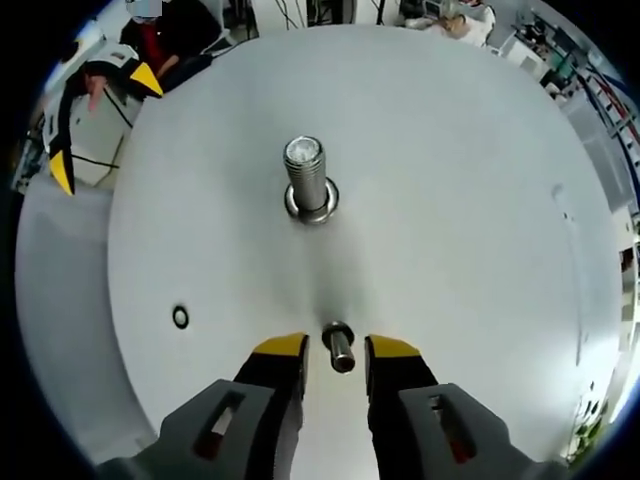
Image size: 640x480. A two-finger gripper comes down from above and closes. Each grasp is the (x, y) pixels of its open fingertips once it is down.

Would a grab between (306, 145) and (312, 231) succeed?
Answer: Yes

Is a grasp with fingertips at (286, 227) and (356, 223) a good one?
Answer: No

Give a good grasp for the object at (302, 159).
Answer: [[273, 190], [344, 178]]

